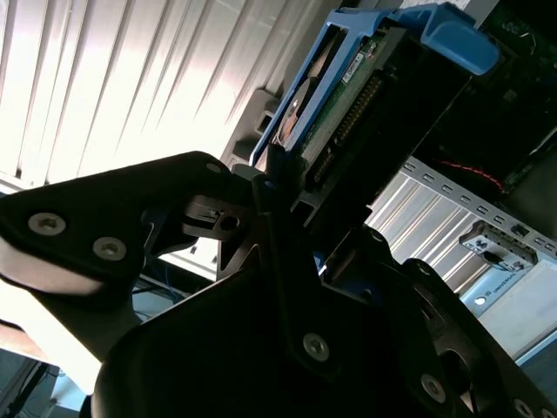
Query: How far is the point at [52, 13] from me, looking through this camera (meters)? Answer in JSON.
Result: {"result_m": 0.397}
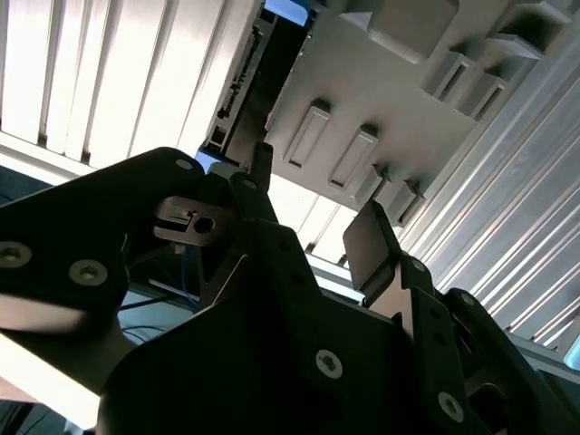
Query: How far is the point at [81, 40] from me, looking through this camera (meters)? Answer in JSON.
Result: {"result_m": 0.286}
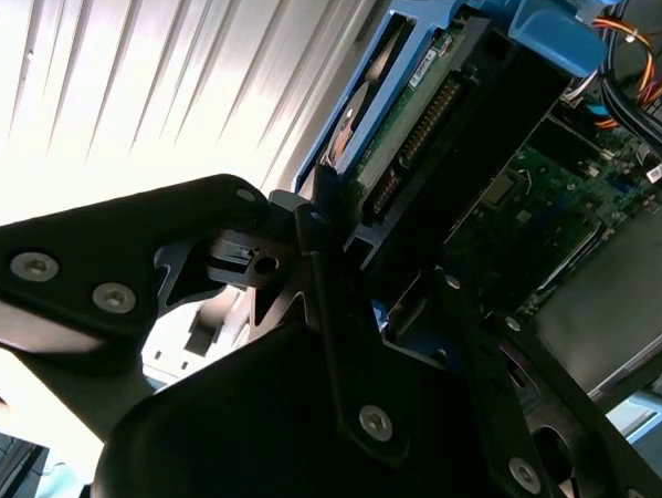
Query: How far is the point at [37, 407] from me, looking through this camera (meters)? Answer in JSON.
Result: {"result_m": 0.069}
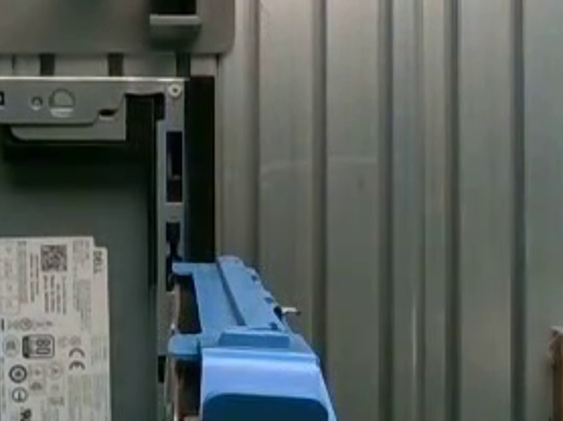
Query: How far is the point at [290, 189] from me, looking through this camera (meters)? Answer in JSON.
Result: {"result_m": 0.474}
